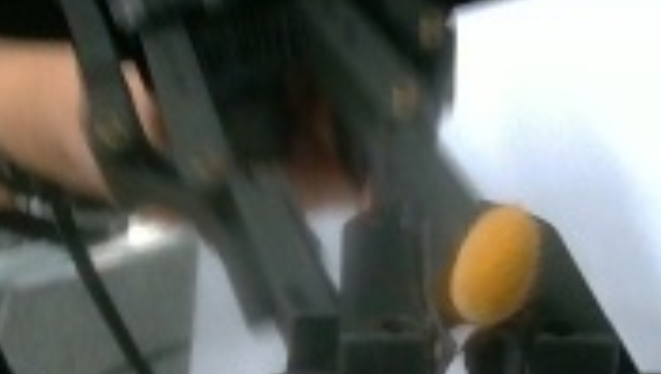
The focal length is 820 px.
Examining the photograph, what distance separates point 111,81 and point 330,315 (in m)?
0.092

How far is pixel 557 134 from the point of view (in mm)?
397

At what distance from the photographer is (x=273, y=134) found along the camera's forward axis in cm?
20.9

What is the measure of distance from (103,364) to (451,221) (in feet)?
4.270

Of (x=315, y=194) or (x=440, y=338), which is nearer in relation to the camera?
(x=440, y=338)

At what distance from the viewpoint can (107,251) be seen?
4.949 feet

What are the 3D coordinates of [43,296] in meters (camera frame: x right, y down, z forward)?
(-0.527, 0.203, 1.515)

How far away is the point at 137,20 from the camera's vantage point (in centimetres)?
17.8

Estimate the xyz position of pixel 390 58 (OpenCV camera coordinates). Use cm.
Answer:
(1.2, -2.6, 16.8)

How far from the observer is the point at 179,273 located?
4.589ft

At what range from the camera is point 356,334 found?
7.9 cm

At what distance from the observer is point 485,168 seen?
1.297ft

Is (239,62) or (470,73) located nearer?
(239,62)

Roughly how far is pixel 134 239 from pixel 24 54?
48.41 inches

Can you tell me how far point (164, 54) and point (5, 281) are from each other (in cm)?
151.9

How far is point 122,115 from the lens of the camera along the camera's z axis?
164 mm

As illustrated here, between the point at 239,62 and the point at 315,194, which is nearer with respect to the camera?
the point at 239,62

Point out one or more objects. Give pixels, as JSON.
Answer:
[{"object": "orange rounded end cap", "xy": [496, 262]}]
